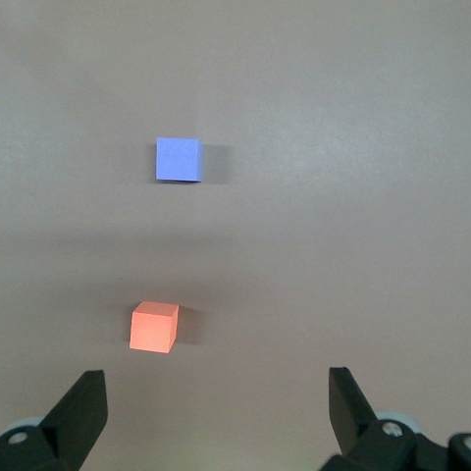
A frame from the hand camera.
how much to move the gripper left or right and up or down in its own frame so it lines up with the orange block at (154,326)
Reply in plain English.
Go 121mm to the left and 125mm down.
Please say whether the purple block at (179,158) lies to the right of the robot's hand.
no
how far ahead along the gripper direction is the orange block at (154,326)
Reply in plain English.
Still 409mm.
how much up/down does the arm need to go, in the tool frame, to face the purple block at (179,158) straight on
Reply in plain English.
127mm up in the tool frame.
